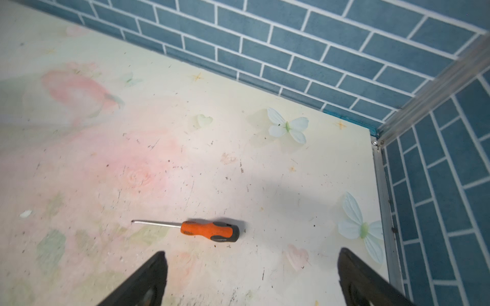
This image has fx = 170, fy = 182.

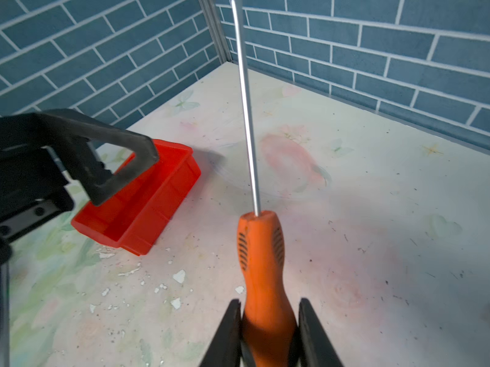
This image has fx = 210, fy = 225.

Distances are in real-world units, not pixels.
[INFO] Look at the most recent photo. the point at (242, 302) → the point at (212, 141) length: 0.34m
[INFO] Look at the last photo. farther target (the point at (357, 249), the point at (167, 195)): the point at (167, 195)
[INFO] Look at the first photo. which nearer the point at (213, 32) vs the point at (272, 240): the point at (272, 240)
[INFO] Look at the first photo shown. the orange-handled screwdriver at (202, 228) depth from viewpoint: 0.25m
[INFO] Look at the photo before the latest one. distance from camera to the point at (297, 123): 0.41m
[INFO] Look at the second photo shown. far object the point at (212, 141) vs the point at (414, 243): the point at (212, 141)
